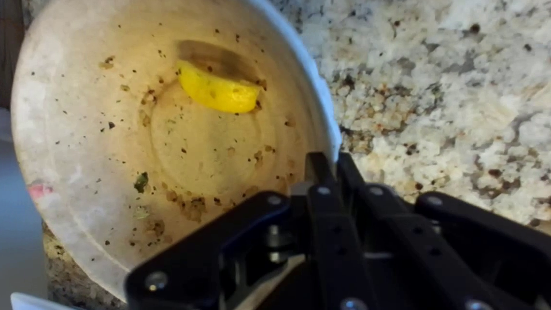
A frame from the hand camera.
Question: How far from the camera would you say the yellow lemon wedge at 218,92 is?
Answer: 20.9 centimeters.

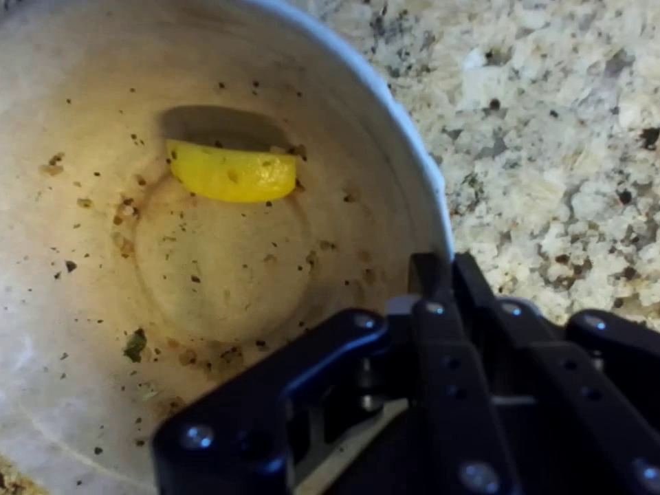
Question: How far from the camera would you say the yellow wedge at 233,172 is?
Answer: 20.3 centimeters.

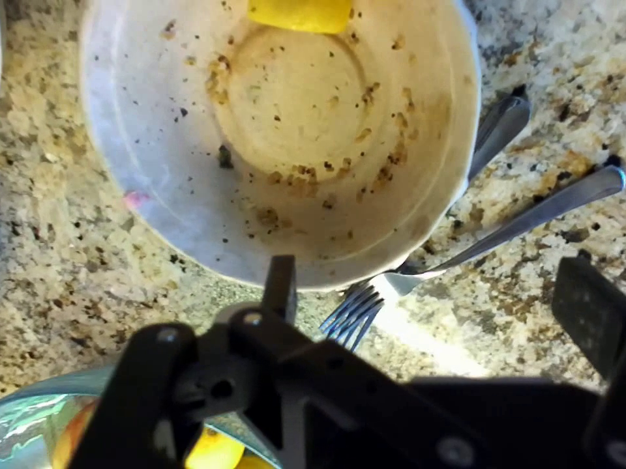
Question: How far from the camera would you say the fork tines at 353,312 is?
Answer: 34.2 centimeters.

